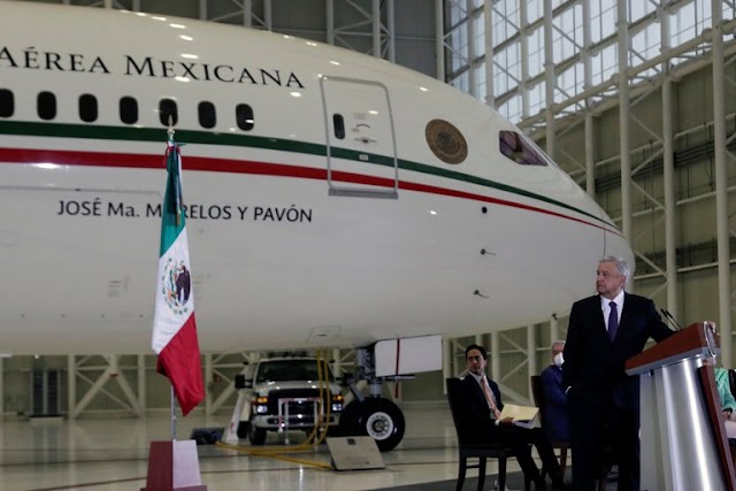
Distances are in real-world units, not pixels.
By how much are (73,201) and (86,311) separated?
3.79 ft

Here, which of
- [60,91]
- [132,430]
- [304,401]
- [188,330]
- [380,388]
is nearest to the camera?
[188,330]

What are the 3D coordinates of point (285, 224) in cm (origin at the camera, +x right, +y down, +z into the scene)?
(-77, -19, 1080)

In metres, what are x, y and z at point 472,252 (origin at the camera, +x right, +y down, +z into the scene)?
(1.06, 0.07, 11.76)

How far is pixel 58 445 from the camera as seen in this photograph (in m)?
17.9

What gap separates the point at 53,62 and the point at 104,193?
129 cm

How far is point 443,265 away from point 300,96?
2227 mm

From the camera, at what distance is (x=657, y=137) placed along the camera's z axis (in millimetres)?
21469

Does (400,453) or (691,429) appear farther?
(400,453)

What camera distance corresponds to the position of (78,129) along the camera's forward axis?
10086 millimetres

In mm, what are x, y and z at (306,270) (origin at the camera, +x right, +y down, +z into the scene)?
(-595, 245, 11133)

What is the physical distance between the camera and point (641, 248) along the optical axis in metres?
22.6

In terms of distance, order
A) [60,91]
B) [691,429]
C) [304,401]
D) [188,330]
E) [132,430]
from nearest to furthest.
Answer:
[691,429] → [188,330] → [60,91] → [304,401] → [132,430]

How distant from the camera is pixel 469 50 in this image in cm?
2983

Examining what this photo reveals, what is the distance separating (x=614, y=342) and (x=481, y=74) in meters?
24.0

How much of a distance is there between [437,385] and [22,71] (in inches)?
937

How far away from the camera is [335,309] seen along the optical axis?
11.6 m

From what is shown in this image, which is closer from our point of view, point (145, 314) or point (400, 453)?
point (145, 314)

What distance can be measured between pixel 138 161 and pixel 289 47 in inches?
91.0

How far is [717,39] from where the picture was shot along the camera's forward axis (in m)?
18.5

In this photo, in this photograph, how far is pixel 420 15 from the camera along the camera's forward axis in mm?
32312

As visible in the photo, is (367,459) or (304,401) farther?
(304,401)

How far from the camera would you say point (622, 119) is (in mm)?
20953
